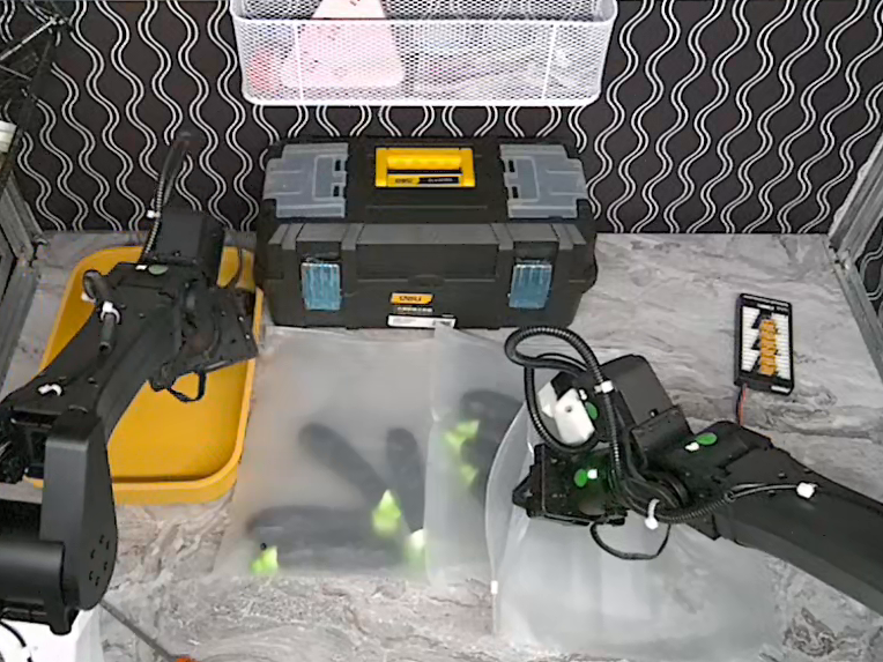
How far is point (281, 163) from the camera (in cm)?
107.4
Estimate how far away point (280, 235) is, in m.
1.00
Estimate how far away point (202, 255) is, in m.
0.79
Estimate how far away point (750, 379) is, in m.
1.07
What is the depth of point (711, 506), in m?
0.61
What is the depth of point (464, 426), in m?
1.00
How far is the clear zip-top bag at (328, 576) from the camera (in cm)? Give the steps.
Edge pixels: (231, 571), (424, 582)
True span ≈ 20.3 cm
Span in pixels = √((424 − 231)² + (582 − 571)²) = 193 px
Focal length ≈ 860 px
Depth = focal length × true span ÷ span in pixels = 860 × 20.3 ÷ 193 = 90.5 cm
